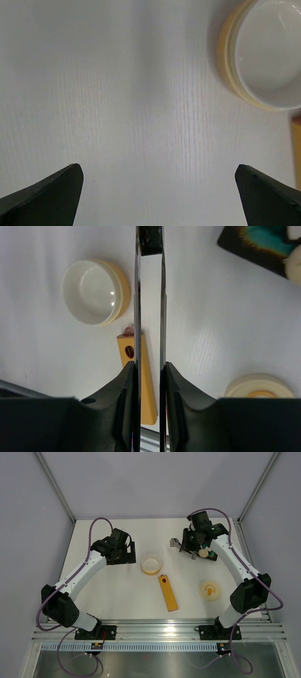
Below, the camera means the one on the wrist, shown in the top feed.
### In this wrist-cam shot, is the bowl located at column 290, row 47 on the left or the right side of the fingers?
right

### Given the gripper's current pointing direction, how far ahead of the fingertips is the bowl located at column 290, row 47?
184 mm

